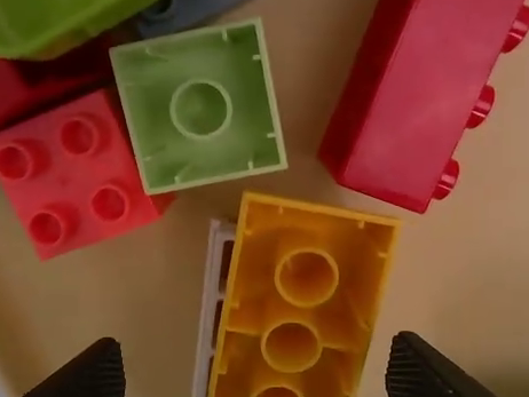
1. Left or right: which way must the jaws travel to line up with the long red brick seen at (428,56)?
Right, I think.
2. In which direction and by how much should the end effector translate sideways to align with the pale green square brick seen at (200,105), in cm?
Roughly 1.3 cm left for the pale green square brick seen at (200,105).
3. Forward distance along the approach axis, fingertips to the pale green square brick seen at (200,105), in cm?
Roughly 2.9 cm.
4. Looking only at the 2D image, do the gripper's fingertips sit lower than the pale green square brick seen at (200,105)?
Yes.
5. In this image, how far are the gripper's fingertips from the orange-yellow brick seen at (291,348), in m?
Close to 0.010 m.
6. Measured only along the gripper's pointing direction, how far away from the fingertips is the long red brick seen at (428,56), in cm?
1.8 cm along the approach axis.
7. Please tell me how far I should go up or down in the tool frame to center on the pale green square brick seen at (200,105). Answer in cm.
For the arm to point straight at the pale green square brick seen at (200,105), its up/down shift in the tool frame is 4.7 cm up.
